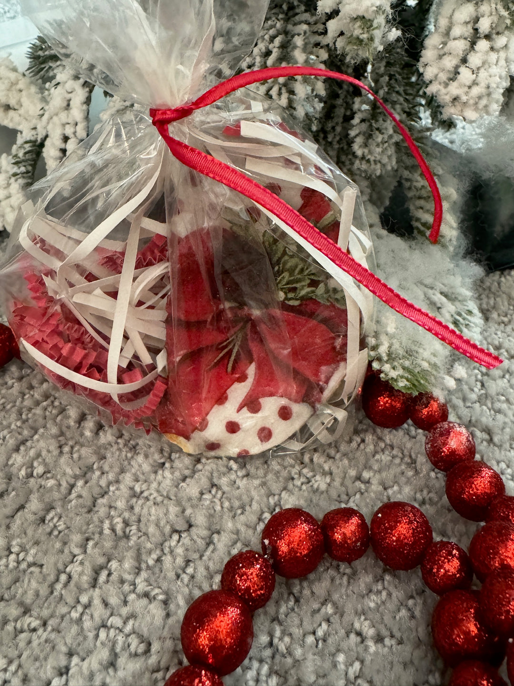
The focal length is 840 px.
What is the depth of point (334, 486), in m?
0.298
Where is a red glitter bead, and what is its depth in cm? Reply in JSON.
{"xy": [217, 631], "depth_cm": 24.2}
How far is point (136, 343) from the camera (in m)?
0.289
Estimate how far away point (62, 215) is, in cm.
30.1
